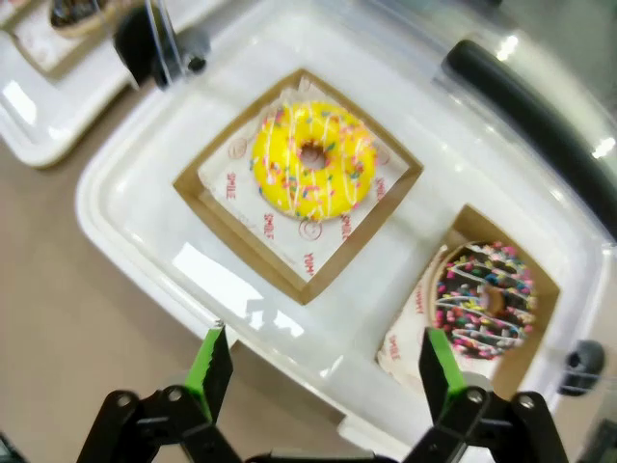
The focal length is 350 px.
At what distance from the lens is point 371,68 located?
0.992 ft

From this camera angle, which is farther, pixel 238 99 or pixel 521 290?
pixel 238 99

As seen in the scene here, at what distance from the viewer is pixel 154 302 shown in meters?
0.26

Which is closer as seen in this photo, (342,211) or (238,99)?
(342,211)

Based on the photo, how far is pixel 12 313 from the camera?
23.6 cm

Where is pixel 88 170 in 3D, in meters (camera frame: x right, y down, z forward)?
(-0.176, -0.055, 0.237)

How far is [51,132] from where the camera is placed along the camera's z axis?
25.6cm

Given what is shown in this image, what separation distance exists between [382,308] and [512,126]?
19.6 centimetres

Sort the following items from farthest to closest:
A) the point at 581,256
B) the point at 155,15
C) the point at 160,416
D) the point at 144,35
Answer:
the point at 581,256
the point at 144,35
the point at 155,15
the point at 160,416

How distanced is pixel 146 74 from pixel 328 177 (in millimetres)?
191

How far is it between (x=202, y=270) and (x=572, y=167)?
0.24 meters

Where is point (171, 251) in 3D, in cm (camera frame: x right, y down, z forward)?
(-10.6, 0.9, 25.5)

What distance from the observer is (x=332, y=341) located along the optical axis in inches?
10.20

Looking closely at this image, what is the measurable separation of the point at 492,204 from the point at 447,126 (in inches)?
3.31

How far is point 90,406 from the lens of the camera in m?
0.23

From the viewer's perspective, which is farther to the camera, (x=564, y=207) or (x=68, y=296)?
(x=564, y=207)

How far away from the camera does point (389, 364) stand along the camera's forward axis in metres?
0.25

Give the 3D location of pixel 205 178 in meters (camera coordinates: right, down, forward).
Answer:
(-0.078, -0.046, 0.254)

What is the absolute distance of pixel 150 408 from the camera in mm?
89

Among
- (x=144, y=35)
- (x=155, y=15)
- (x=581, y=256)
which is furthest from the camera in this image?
(x=581, y=256)

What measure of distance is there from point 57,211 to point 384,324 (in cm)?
29.9

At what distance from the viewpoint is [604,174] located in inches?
3.32

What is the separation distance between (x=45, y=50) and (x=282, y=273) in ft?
1.20
